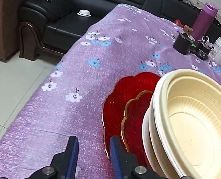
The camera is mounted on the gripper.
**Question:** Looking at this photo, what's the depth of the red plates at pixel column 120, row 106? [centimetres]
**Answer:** 18.2 cm.

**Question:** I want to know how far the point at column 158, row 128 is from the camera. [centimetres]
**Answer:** 10.8 cm.

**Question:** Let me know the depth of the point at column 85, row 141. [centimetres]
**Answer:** 16.5 cm.

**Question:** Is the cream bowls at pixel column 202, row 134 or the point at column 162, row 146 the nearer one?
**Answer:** The point at column 162, row 146.

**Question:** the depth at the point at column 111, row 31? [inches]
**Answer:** 14.9 in.

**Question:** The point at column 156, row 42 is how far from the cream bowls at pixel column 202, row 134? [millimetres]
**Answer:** 358 mm.

